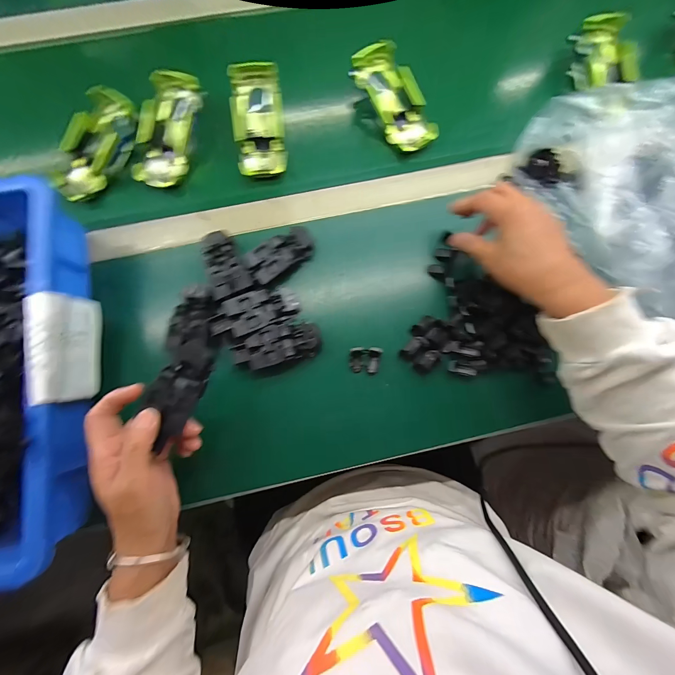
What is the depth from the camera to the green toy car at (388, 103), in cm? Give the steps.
Edge pixels: (365, 46), (422, 148)
Real size parallel to the image plane ≈ 15.5 cm
Apparent size = √((422 - 365)² + (148 - 46)²) = 117 px
Focal length ≈ 300 px
Depth = focal length × real size / apparent size = 300 × 15.5 / 117 = 39.7 cm
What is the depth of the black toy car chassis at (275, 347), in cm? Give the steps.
Edge pixels: (233, 360), (319, 332)
Real size parallel to the image plane ≈ 10.2 cm
Apparent size = √((319 - 233)² + (360 - 332)²) = 90 px
Depth = focal length × real size / apparent size = 300 × 10.2 / 90 = 34.0 cm
